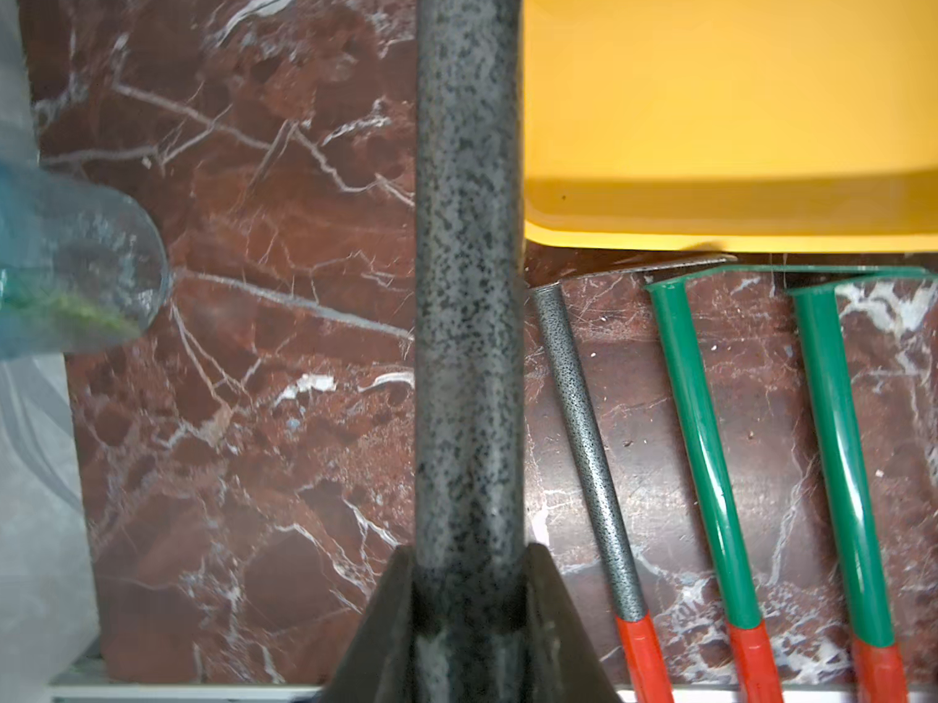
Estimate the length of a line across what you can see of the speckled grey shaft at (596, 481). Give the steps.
True size: about 23.0 cm
Edge pixels: (544, 286), (633, 621)
Apparent size = sqrt((633 - 544)^2 + (621 - 286)^2) = 347 px
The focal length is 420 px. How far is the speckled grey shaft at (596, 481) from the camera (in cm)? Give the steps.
Depth = focal length * true size / apparent size = 420 * 23.0 / 347 = 27.8 cm
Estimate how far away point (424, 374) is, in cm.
6.8
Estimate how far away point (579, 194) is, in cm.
29.9
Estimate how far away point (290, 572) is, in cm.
34.1
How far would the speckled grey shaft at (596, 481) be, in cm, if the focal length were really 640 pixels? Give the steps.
Depth = focal length * true size / apparent size = 640 * 23.0 / 347 = 42.4 cm
